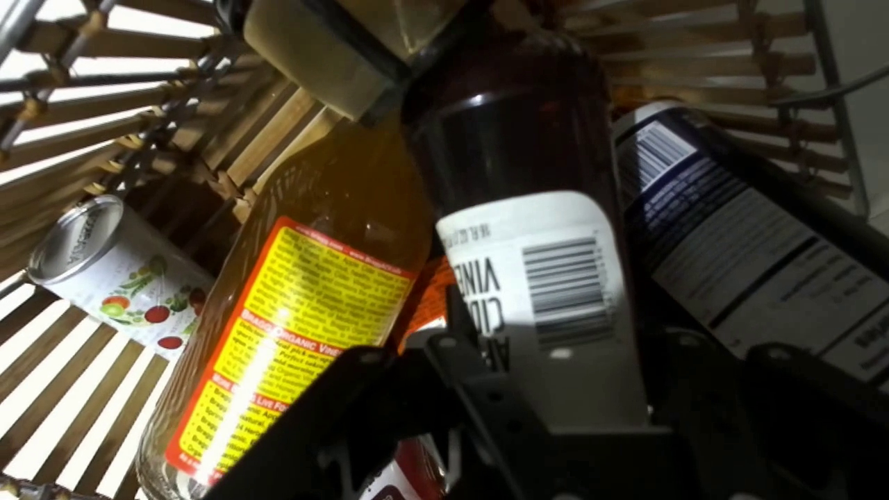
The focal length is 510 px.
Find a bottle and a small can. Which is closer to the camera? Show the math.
Bottle: at (328, 254), depth ≈ 15.9 cm
Small can: at (106, 262), depth ≈ 18.7 cm
Comparison: 15.9 < 18.7
Answer: bottle
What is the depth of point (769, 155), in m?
0.207
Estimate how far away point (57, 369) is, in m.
0.224
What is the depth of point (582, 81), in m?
0.123
